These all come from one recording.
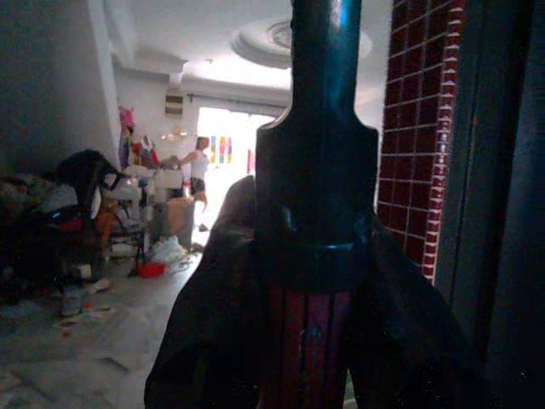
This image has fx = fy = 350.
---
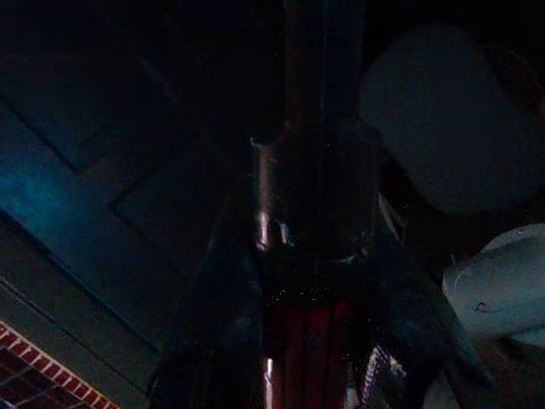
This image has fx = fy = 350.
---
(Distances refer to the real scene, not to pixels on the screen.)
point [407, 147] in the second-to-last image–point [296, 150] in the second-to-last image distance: 65.8 cm
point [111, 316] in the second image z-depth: 62.0 cm
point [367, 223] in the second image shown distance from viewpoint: 6.0 cm
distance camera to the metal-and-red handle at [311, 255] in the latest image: 6.1 cm
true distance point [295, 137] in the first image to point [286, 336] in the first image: 3.8 cm
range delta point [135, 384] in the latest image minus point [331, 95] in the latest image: 56.2 cm
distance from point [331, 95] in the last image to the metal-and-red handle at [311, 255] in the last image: 2.7 cm
